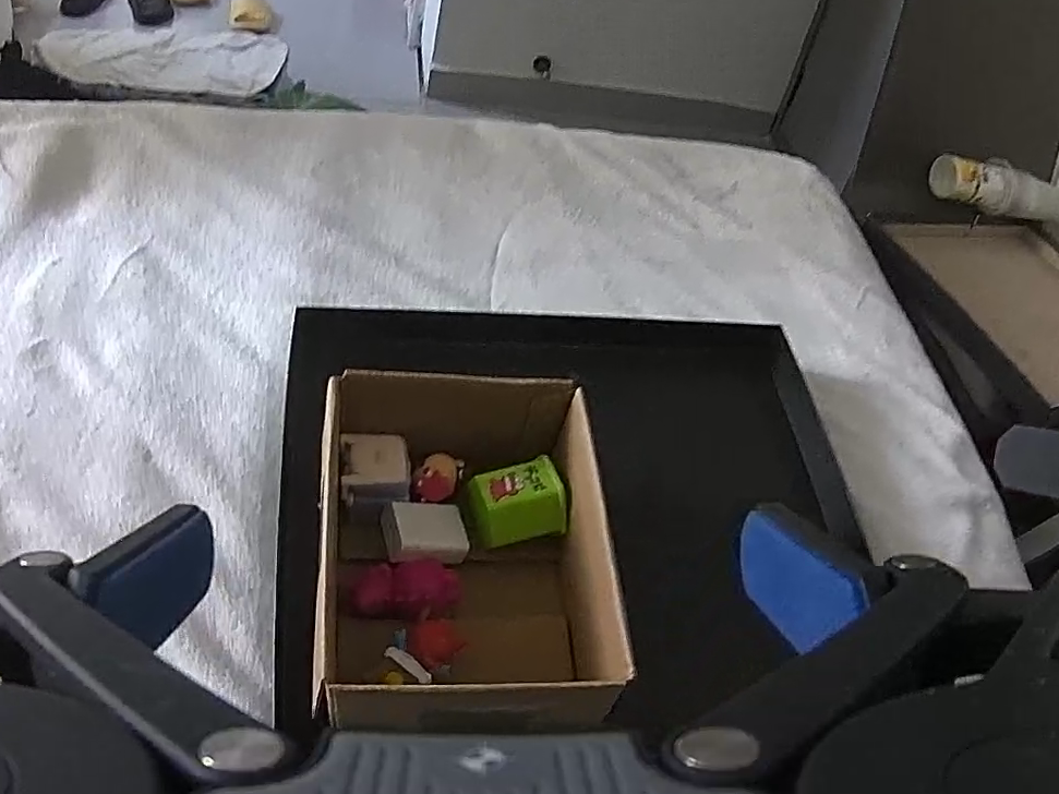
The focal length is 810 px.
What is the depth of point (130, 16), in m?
1.983
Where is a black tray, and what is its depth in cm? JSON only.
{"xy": [721, 375], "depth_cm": 67.3}
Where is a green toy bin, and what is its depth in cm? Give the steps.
Pixel: (517, 500)
Endpoints: (466, 512), (565, 493)
Size in the image = sqrt((565 - 466)**2 + (512 - 493)**2) = 101 px
Real size ~ 6.3 cm
Distance from the camera = focal length * real size / size in the image = 810 * 6.3 / 101 = 50.5 cm
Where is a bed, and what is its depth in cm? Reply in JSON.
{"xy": [53, 266], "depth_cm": 66.1}
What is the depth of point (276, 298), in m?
0.674
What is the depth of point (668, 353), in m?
0.678
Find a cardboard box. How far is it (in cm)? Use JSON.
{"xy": [470, 526], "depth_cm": 51.5}
